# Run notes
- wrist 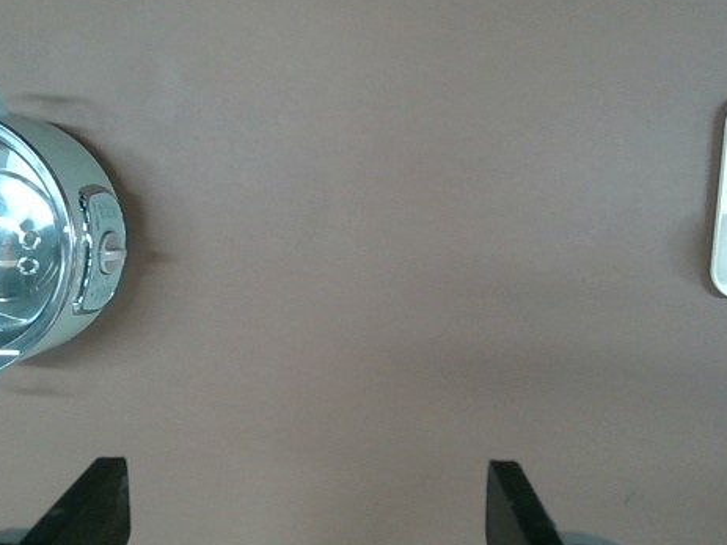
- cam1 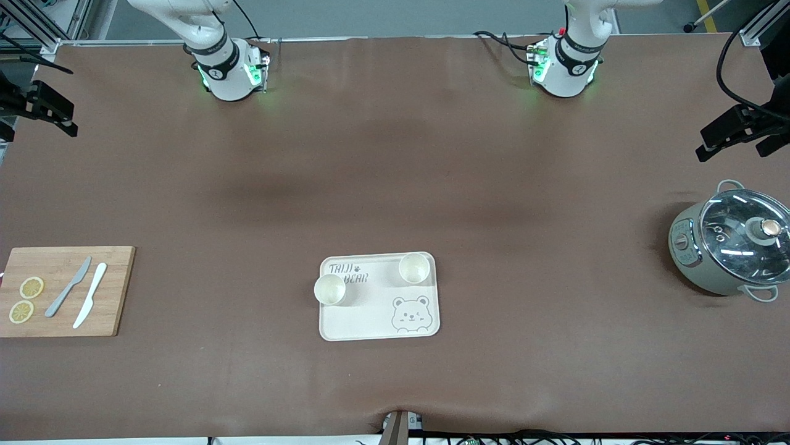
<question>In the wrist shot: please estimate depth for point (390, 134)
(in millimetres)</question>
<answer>Roughly 646 millimeters.</answer>
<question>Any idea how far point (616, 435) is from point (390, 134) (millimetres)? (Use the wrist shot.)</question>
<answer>Roughly 421 millimeters.</answer>
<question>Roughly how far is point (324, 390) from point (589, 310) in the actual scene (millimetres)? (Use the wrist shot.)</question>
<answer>Roughly 305 millimeters.</answer>
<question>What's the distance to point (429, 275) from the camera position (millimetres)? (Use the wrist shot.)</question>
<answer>Roughly 665 millimeters.</answer>
